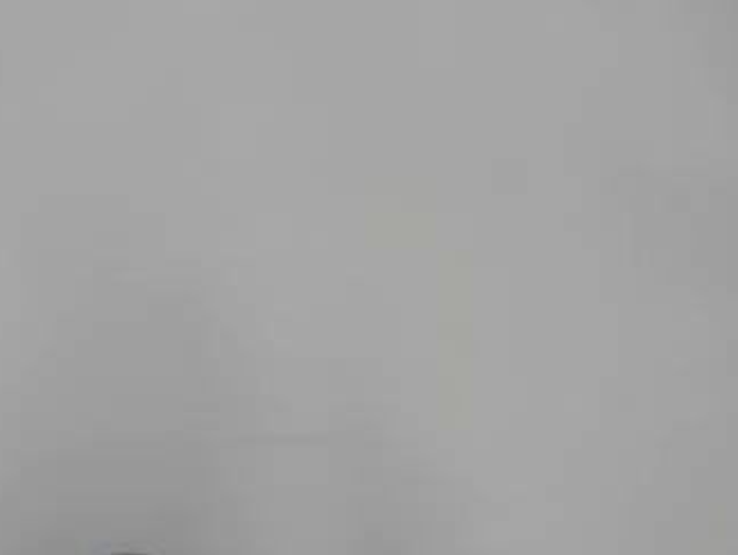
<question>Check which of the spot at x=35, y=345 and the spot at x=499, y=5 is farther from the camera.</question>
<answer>The spot at x=499, y=5, I'd say.</answer>
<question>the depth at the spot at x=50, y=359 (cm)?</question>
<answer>Close to 42.0 cm.</answer>
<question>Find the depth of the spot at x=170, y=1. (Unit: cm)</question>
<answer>It's roughly 57.0 cm from the lens.</answer>
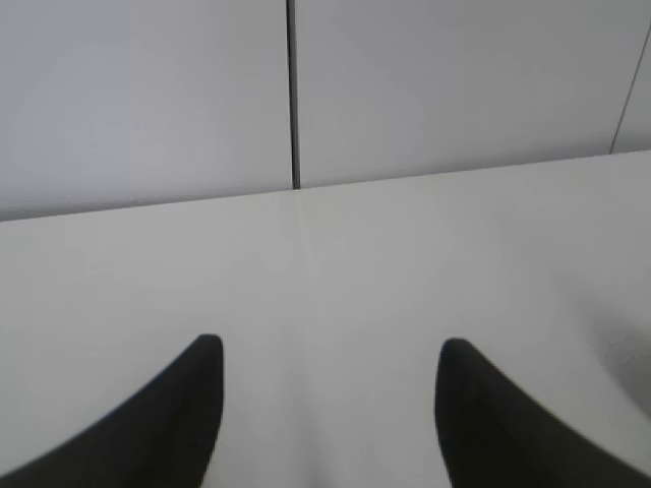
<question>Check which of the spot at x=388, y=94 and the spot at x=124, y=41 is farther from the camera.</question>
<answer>The spot at x=388, y=94, I'd say.</answer>
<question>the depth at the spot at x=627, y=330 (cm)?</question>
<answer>Close to 34.4 cm.</answer>
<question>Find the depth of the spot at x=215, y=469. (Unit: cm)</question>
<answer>It's roughly 25.8 cm from the lens.</answer>
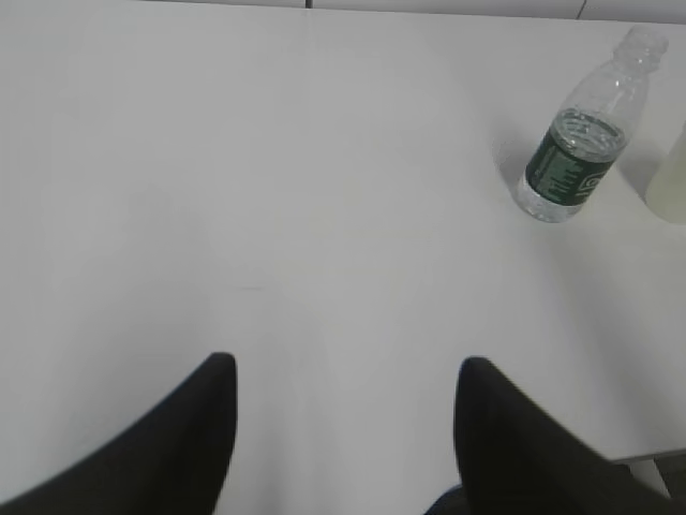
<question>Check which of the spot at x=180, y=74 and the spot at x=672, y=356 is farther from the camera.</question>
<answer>The spot at x=180, y=74, I'd say.</answer>
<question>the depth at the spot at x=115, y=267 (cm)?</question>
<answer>Close to 39.1 cm.</answer>
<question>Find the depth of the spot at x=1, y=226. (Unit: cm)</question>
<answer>It's roughly 40.0 cm from the lens.</answer>
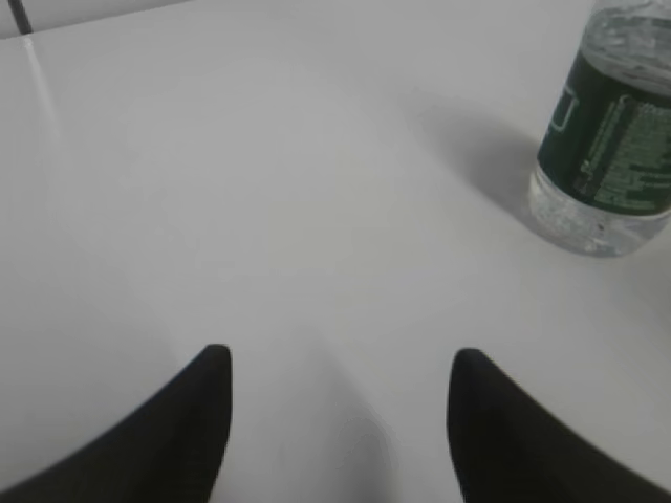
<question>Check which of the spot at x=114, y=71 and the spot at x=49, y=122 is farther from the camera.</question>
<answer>The spot at x=114, y=71, I'd say.</answer>
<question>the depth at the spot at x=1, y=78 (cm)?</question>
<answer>Close to 32.4 cm.</answer>
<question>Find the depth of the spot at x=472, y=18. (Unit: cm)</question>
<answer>It's roughly 41.6 cm from the lens.</answer>
